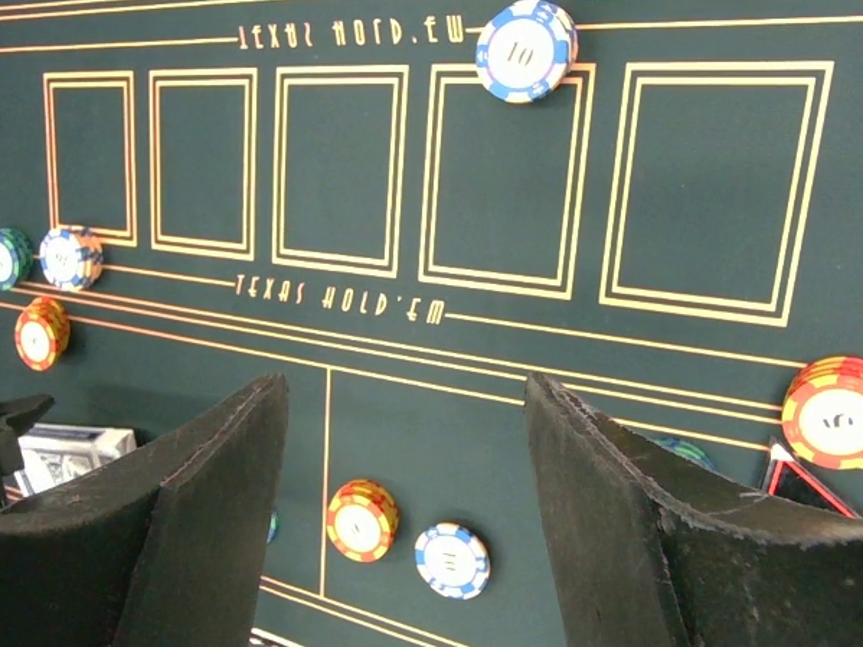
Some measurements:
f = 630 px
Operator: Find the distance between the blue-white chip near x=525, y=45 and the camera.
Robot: 10.5in
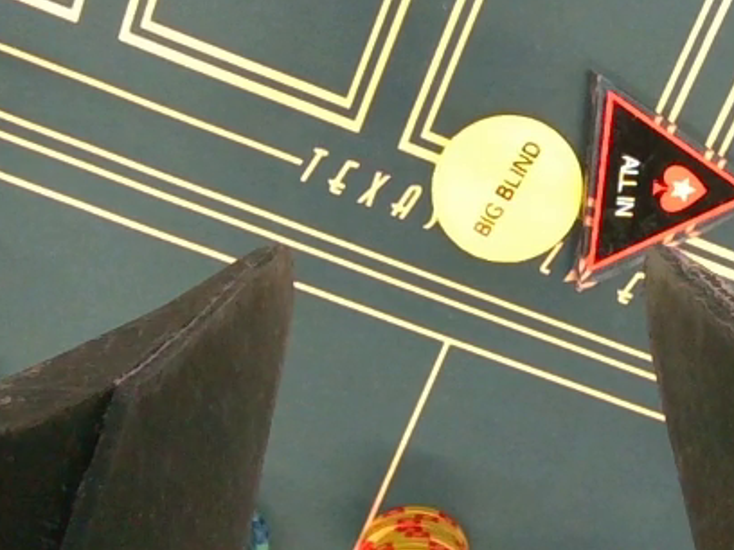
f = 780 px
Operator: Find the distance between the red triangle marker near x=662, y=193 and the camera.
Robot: 9.8in
